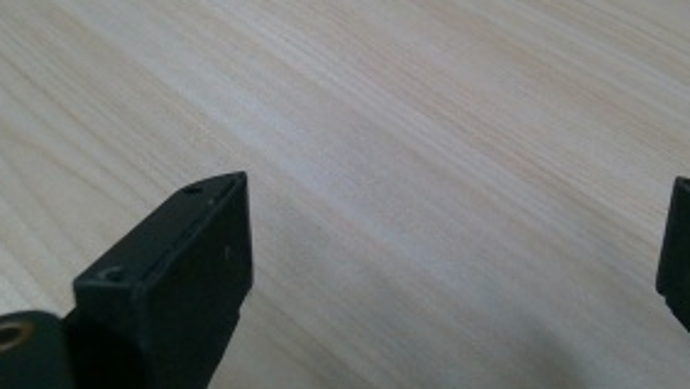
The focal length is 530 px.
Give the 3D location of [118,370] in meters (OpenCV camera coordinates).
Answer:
(-0.026, 0.021, 0.067)

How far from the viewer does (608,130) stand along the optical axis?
148 mm

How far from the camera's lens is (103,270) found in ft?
0.219

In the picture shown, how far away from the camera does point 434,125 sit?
0.149 metres

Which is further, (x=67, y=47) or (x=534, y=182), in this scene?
(x=67, y=47)

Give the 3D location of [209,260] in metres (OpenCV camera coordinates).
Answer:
(-0.019, 0.009, 0.080)

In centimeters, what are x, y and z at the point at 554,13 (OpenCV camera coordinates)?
(7.1, -6.2, 17.1)

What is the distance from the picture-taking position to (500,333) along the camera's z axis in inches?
4.80

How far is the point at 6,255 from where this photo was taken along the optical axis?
0.438 ft

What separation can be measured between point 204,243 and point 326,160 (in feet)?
0.228

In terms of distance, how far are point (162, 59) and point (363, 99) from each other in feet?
0.198

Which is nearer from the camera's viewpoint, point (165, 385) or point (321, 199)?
point (165, 385)

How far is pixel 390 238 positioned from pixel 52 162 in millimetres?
89

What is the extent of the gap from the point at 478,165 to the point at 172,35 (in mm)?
100

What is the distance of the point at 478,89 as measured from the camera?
0.509ft

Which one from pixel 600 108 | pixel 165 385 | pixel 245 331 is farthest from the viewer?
pixel 600 108

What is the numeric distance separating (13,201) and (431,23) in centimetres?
12.6

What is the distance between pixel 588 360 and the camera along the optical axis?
0.119 meters

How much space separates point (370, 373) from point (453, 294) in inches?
1.04

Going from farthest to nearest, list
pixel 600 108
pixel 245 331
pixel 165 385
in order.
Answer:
pixel 600 108
pixel 245 331
pixel 165 385

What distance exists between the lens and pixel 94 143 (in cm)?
14.7

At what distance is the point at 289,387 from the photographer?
118 mm

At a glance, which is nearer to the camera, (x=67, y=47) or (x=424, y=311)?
(x=424, y=311)
